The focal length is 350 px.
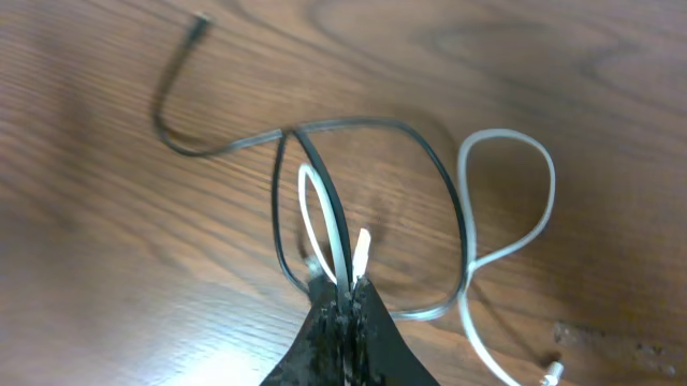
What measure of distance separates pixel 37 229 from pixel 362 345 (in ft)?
1.087

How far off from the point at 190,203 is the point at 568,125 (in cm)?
31.1

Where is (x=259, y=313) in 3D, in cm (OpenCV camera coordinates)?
(-6.1, 9.1, 26.0)

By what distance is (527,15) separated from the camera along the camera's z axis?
0.983 feet

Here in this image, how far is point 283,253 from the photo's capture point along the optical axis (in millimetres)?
268

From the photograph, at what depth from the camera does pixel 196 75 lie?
30.3cm

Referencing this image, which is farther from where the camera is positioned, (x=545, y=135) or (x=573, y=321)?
(x=545, y=135)

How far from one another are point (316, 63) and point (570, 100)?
0.213 metres

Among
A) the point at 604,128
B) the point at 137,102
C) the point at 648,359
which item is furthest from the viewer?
the point at 137,102

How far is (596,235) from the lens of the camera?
0.260 meters

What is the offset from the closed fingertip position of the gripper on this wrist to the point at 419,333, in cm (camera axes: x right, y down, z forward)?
(5.7, 6.9, 15.7)

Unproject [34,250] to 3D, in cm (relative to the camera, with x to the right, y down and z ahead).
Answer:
(-24.5, 4.7, 27.7)

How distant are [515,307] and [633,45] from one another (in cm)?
24.1

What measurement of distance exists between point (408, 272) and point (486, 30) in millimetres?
217

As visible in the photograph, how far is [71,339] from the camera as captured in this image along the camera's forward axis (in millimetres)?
261

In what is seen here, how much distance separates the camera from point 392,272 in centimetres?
26.2

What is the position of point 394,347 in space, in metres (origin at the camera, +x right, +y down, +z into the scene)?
(0.010, 0.028, 0.062)

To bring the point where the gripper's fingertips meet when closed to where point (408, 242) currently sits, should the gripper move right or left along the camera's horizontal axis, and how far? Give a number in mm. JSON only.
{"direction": "right", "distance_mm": 52}

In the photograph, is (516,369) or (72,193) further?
(72,193)

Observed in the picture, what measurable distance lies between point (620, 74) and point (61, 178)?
47.3 cm

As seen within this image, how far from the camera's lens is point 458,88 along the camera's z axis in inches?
11.39

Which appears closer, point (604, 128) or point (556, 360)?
point (556, 360)

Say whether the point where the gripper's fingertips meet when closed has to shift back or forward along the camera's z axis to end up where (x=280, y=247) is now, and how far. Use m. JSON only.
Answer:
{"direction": "forward", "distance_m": 0.175}

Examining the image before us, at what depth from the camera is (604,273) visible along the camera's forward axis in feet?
0.835

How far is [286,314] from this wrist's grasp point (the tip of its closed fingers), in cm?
17.8

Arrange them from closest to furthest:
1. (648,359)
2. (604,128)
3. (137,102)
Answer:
(648,359)
(604,128)
(137,102)

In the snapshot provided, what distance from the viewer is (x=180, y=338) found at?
0.847 feet
